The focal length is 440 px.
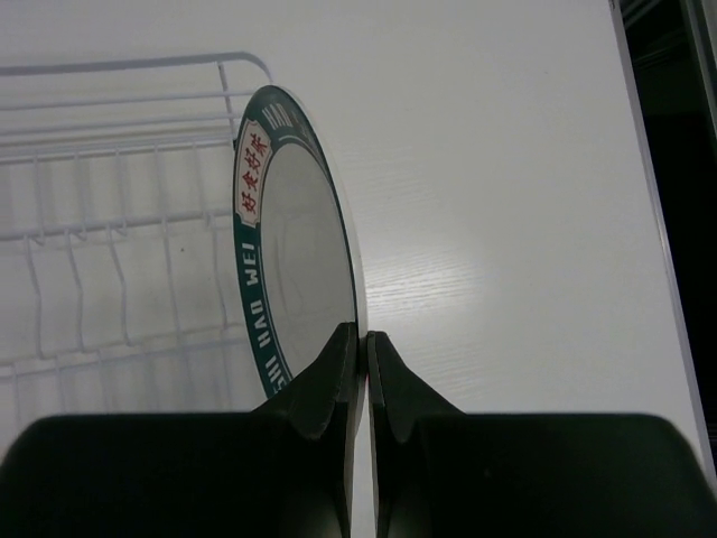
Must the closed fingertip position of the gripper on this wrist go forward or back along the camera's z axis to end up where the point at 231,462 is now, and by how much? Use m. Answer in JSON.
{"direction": "back", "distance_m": 0.113}

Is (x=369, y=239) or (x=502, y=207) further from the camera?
(x=502, y=207)

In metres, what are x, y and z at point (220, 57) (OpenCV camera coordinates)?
(-0.131, -0.194, 0.392)

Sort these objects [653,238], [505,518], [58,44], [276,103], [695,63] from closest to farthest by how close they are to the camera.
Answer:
1. [505,518]
2. [276,103]
3. [58,44]
4. [653,238]
5. [695,63]

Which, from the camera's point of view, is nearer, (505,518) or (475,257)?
(505,518)

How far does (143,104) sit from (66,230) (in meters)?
0.12

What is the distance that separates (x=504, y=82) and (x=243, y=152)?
0.31 metres

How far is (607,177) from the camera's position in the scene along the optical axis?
45.7 cm

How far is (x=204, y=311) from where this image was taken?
1.225 feet

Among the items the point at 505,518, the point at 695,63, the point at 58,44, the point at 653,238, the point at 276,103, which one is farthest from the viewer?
the point at 695,63

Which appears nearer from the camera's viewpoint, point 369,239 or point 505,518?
point 505,518

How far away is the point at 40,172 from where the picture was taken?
358 mm

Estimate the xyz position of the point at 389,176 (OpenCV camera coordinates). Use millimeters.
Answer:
(21, -92, 412)

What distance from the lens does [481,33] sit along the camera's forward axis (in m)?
0.44

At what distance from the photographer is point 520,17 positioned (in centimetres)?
45.2

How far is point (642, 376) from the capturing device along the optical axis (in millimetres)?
448

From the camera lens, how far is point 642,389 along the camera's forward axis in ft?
1.47

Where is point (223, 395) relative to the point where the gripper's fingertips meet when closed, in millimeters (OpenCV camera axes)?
(-118, 80, 222)

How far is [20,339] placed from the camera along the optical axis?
0.35 metres

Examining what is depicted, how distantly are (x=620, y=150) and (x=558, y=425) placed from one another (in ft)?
1.70

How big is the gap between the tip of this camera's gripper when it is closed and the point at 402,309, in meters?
0.26

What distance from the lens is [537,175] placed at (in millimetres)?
442

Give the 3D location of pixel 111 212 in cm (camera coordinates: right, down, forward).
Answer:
(-21.4, -5.2, 36.6)

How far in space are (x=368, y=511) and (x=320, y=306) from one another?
0.26 metres

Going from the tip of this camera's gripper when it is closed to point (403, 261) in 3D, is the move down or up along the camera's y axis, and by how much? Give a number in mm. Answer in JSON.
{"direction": "up", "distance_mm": 33}

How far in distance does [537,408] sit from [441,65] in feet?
1.14

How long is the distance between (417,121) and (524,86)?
0.12 meters
